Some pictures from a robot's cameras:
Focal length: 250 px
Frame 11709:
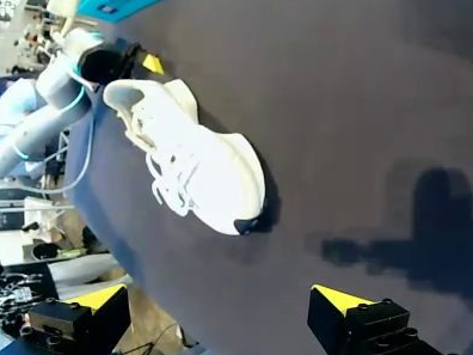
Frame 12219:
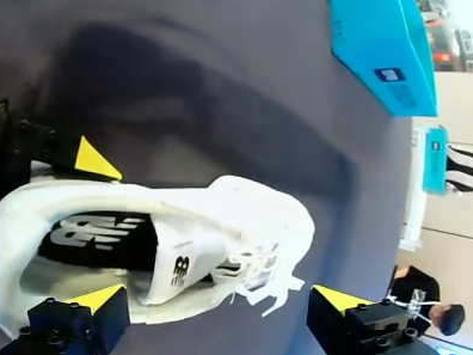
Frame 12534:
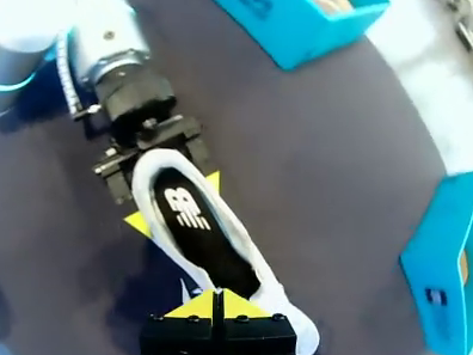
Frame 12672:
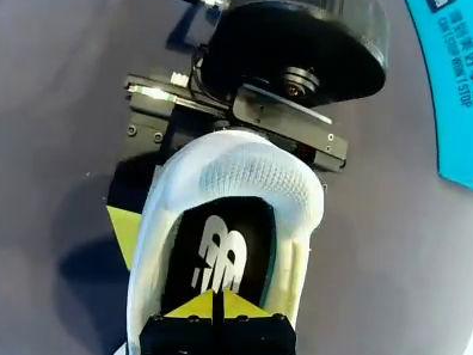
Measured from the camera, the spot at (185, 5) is 181 millimetres away.
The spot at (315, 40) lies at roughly 68 millimetres from the camera.
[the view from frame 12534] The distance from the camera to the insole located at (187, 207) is 274 millimetres.
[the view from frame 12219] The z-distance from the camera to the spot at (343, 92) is 394 millimetres.
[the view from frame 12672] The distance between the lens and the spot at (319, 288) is 191 millimetres.
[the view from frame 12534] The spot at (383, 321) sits 372 millimetres from the camera.
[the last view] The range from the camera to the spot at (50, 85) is 152 millimetres.
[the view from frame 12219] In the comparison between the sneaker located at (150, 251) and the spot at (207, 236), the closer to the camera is the spot at (207, 236).
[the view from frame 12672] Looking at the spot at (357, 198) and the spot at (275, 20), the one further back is the spot at (357, 198).
